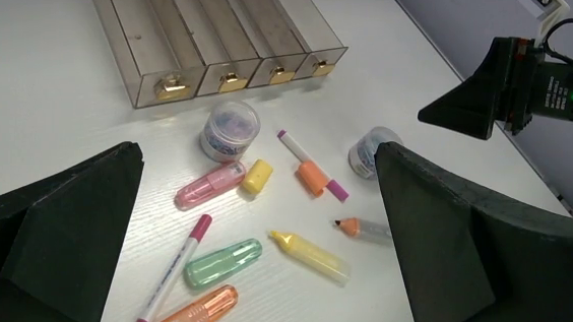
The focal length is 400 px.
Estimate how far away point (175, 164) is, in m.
0.45
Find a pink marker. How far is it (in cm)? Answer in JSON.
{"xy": [146, 319], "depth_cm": 34.1}
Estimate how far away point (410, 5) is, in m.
0.93
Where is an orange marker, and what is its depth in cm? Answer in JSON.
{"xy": [364, 230], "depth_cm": 48.8}
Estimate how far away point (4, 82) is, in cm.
41.7
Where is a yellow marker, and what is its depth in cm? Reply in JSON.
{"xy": [303, 250], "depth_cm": 43.5}
